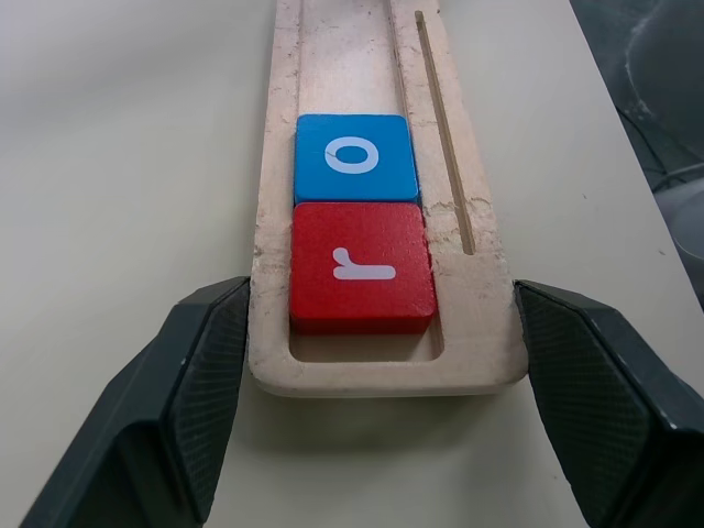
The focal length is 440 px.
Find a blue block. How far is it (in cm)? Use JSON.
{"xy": [353, 158], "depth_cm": 11.1}
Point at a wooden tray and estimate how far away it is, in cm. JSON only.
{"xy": [363, 55], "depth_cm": 14.2}
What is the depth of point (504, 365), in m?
0.090
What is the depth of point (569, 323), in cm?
7.6
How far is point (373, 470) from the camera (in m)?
0.089
